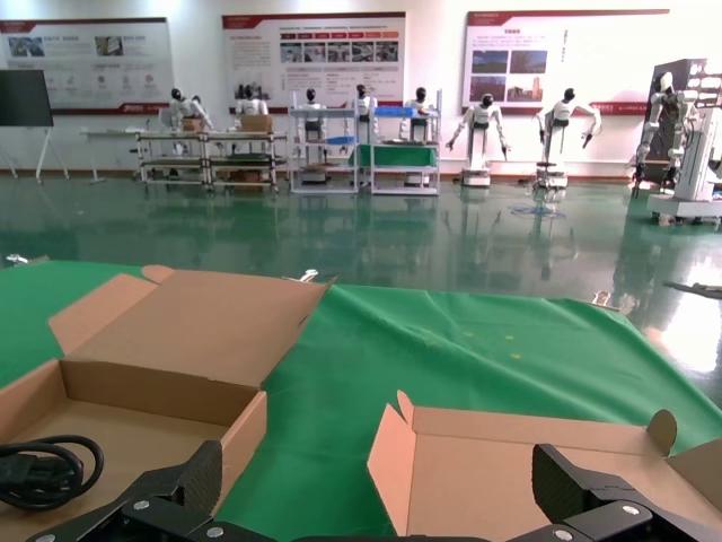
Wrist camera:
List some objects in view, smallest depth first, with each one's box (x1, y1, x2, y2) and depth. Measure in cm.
black power cable: [0, 435, 104, 512], 34.9 cm
open cardboard box: [368, 392, 722, 541], 36.2 cm
open cardboard box: [0, 266, 328, 542], 46.4 cm
workbench: [0, 262, 722, 541], 50.1 cm
white humanoid robot: [634, 72, 722, 220], 330.4 cm
white humanoid robot: [536, 88, 601, 190], 484.4 cm
white humanoid robot: [345, 84, 379, 145], 501.7 cm
white humanoid robot: [447, 94, 509, 187], 501.9 cm
open cardboard box: [240, 114, 273, 133], 503.7 cm
white humanoid robot: [399, 87, 435, 186], 506.0 cm
metal shelf rack: [369, 89, 442, 195], 518.3 cm
white humanoid robot: [297, 88, 327, 183], 520.8 cm
wall poster board: [463, 9, 669, 115], 521.9 cm
metal shelf rack: [204, 132, 288, 193], 524.7 cm
white humanoid robot: [169, 88, 214, 131], 531.5 cm
wall poster board: [222, 12, 406, 113], 541.5 cm
metal shelf rack: [135, 131, 211, 186], 555.5 cm
black display screen: [0, 70, 53, 128], 555.5 cm
wall poster board: [0, 18, 174, 115], 565.5 cm

